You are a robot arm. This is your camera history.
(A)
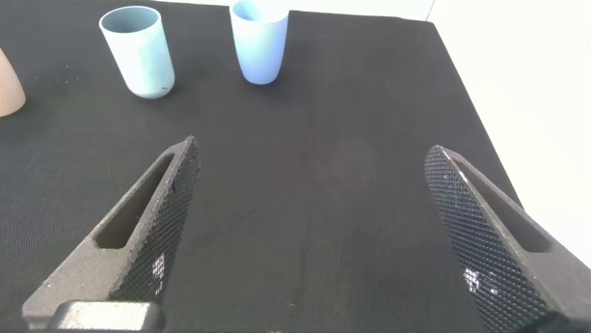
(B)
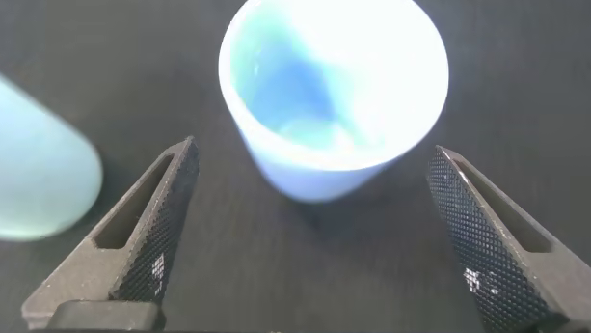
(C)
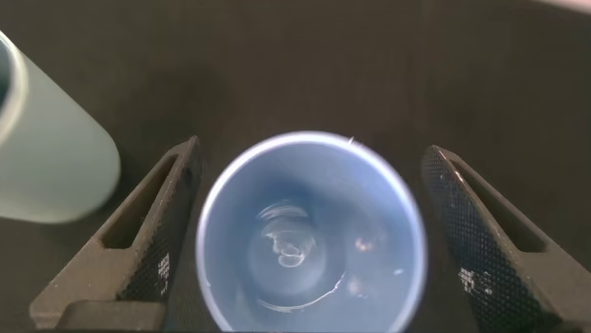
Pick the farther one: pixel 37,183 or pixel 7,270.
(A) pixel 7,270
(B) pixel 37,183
A
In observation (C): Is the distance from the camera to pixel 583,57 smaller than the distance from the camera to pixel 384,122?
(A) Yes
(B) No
B
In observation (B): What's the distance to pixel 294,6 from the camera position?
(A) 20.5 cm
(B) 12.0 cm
B
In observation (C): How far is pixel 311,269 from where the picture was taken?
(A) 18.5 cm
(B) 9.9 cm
A
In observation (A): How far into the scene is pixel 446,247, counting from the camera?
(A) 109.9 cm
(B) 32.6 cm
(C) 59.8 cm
B
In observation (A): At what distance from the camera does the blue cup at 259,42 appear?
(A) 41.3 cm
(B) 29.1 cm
A
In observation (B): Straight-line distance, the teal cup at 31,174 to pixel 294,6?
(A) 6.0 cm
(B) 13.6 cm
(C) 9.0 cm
B
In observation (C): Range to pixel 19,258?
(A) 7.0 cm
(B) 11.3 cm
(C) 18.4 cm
C
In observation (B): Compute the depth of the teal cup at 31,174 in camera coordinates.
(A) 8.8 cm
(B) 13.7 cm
B
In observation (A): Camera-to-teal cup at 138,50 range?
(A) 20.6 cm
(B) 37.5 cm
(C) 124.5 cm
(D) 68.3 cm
B
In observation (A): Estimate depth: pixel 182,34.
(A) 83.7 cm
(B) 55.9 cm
B
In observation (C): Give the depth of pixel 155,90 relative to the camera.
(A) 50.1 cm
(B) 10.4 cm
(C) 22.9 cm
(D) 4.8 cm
C
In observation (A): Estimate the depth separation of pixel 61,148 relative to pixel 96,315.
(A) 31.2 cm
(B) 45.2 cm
A
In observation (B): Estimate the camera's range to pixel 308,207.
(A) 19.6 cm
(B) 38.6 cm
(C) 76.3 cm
A
